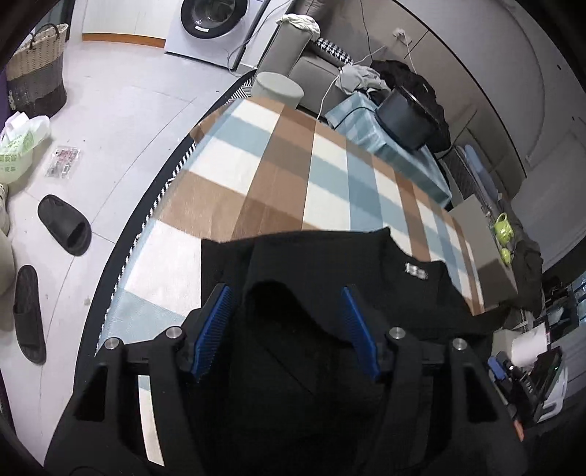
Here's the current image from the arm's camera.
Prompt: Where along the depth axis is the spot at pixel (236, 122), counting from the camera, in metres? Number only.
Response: 0.319

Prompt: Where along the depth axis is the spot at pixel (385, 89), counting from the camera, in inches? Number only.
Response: 45.9

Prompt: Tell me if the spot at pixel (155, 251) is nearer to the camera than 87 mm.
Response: No

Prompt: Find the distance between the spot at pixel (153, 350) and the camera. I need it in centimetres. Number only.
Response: 6.2

